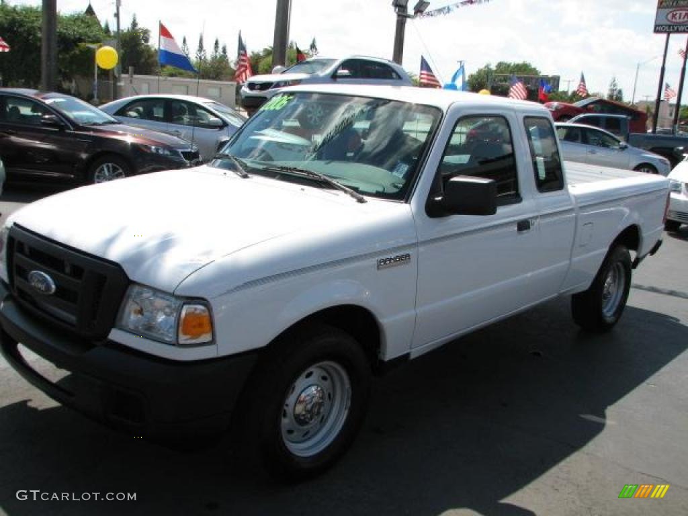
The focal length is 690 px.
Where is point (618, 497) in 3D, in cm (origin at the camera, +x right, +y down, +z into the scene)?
(140, 122, 351)

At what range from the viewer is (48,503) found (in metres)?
3.03

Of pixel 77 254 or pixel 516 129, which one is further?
pixel 516 129

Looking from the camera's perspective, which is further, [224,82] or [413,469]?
[224,82]

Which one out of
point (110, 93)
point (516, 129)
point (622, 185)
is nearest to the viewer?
point (516, 129)

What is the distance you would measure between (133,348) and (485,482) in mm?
1891

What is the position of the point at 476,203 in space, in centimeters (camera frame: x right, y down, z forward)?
(68, -28, 353)

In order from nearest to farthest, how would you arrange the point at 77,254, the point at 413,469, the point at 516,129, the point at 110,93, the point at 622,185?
the point at 77,254, the point at 413,469, the point at 516,129, the point at 622,185, the point at 110,93

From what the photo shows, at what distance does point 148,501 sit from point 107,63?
78.1 feet

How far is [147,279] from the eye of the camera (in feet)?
9.11

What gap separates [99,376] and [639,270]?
7.95 meters

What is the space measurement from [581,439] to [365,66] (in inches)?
480

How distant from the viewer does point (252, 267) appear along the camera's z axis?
2.86m

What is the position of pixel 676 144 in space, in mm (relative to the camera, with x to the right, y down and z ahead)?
(9728, -3308, 20109)

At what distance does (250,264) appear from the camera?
2861 millimetres

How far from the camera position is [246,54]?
78.8 feet

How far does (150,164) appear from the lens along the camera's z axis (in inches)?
397

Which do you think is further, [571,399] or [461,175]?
[571,399]

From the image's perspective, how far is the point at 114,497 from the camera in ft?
10.2

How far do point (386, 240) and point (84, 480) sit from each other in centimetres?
183

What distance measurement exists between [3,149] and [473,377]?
820 cm

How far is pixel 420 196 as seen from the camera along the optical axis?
12.1ft

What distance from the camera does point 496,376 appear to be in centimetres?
498
